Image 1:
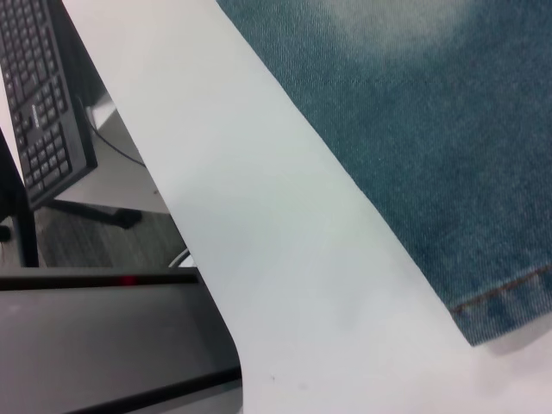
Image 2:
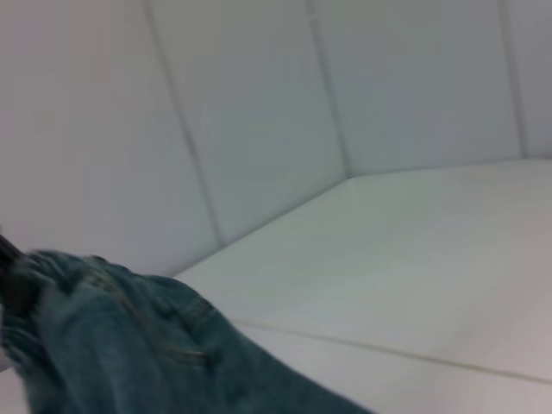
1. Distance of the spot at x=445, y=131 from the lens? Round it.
Looks like 95 cm.
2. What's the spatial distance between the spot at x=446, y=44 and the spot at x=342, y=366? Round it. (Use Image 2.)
About 63 cm.
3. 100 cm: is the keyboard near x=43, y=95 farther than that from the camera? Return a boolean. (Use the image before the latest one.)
false
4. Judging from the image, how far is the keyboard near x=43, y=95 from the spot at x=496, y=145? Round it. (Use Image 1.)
Roughly 68 cm in a straight line.
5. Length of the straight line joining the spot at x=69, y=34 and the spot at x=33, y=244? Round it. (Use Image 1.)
Straight line: 78 cm.
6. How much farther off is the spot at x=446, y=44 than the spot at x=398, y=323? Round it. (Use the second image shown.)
Looks like 38 cm.
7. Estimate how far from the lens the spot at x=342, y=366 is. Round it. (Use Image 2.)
Maybe 47 cm.
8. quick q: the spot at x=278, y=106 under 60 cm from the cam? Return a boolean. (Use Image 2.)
false
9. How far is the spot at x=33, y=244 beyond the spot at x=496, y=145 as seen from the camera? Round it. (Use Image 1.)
112 cm.
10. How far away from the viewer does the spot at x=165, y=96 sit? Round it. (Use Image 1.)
Its depth is about 34 cm.
